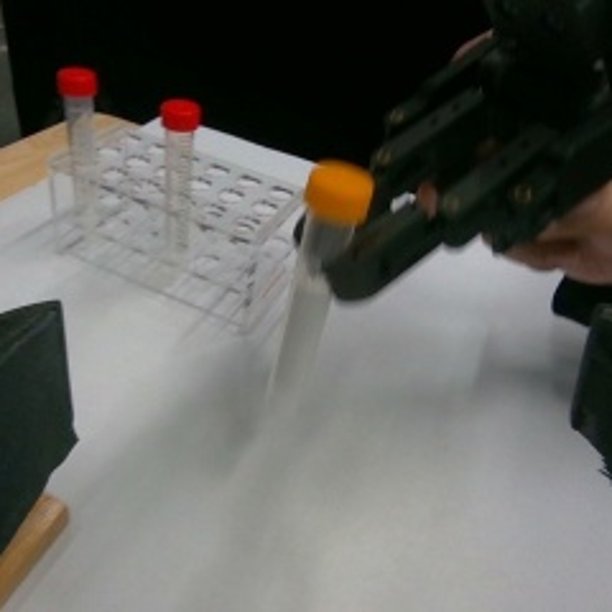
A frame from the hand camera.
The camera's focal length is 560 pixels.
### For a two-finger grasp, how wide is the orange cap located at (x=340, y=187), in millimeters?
I'd estimate 19mm.

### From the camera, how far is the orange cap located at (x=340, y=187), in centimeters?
It's about 17.2cm away.

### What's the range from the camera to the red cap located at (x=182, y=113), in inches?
Looks like 11.8in.

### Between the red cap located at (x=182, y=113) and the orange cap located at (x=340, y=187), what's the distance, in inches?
It's about 6.3in.

